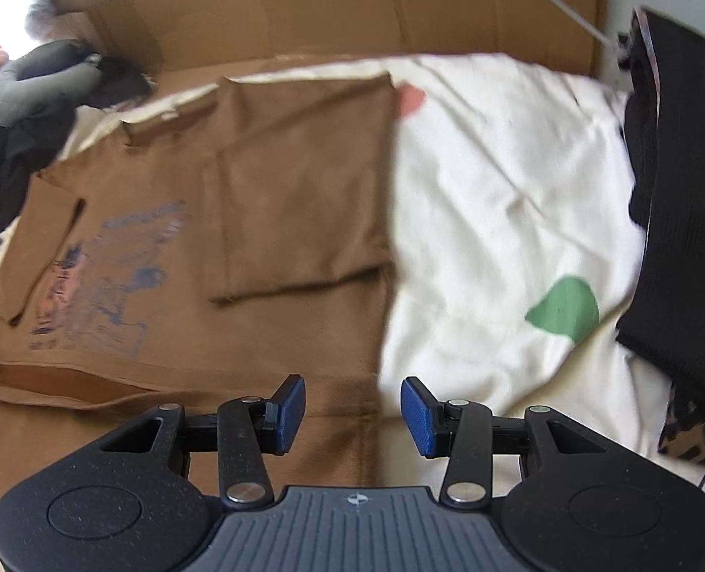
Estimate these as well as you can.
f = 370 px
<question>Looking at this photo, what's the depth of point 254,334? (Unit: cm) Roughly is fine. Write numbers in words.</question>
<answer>Twenty-three centimetres</answer>
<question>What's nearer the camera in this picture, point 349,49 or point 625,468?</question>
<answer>Point 625,468</answer>
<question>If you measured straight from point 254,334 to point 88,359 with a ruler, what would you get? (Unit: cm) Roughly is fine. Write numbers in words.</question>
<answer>Eleven centimetres</answer>
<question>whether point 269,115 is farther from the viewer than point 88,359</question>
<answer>Yes</answer>
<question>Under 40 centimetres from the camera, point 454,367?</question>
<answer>Yes</answer>
